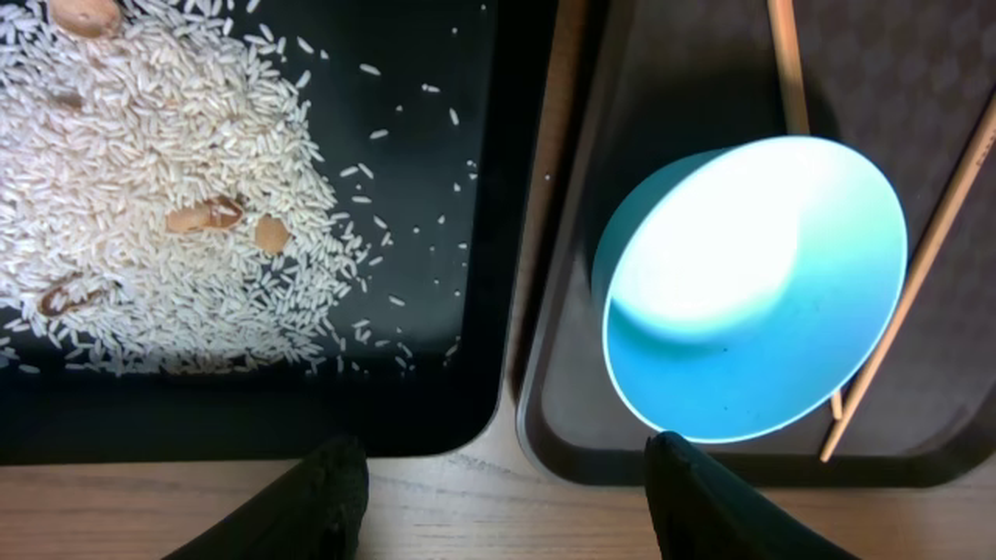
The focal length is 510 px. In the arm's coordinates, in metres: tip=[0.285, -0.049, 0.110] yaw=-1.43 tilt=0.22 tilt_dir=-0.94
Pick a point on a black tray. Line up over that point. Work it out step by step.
Black tray: at (897, 55)
Spot straight below the gripper: (441, 264)
Offset right in the picture ≈ 0.191 m
Offset up in the picture ≈ 0.083 m
Picture right, in the arm's axes = (cos(yaw), sin(yaw)) = (cos(-1.43), sin(-1.43)) = (0.140, -0.990)
Picture up, in the arm's axes = (-sin(yaw), cos(yaw)) = (0.990, 0.140)
Move = offset right · picture right + offset up · picture up = 0.191 · (0.140, -0.990) + 0.083 · (0.990, 0.140) = (0.109, -0.177) m
Goal = tip + move = (0.285, -0.049) + (0.109, -0.177) = (0.394, -0.226) m
Distance to move = √(0.109² + (-0.177)²) = 0.208 m
Already lined up (within 0.02 m)? 0.208 ≥ 0.02, so no
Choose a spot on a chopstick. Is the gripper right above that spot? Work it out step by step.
Chopstick: at (973, 157)
Spot straight below the gripper: (441, 264)
Offset right in the picture ≈ 0.242 m
Offset up in the picture ≈ 0.040 m
Picture right, in the arm's axes = (cos(yaw), sin(yaw)) = (cos(-1.43), sin(-1.43)) = (0.140, -0.990)
Picture up, in the arm's axes = (-sin(yaw), cos(yaw)) = (0.990, 0.140)
Move = offset right · picture right + offset up · picture up = 0.242 · (0.140, -0.990) + 0.040 · (0.990, 0.140) = (0.073, -0.234) m
Goal = tip + move = (0.285, -0.049) + (0.073, -0.234) = (0.358, -0.283) m
Distance to move = √(0.073² + (-0.234)²) = 0.245 m
Lined up (within 0.02 m)? 0.245 ≥ 0.02, so no
